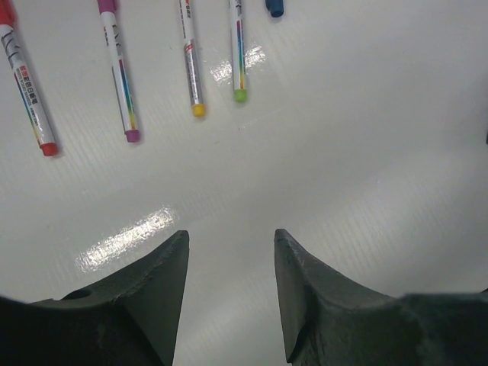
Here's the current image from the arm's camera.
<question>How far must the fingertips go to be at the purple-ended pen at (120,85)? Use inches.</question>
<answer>Approximately 6 in.</answer>
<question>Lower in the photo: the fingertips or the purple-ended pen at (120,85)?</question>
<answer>The fingertips.</answer>
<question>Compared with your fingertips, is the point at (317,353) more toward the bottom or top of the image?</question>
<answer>Bottom.</answer>
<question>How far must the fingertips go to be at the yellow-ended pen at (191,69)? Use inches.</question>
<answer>Approximately 6 in.</answer>
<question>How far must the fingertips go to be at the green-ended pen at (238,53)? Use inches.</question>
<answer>Approximately 6 in.</answer>
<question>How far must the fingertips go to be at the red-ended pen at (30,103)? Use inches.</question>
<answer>Approximately 7 in.</answer>
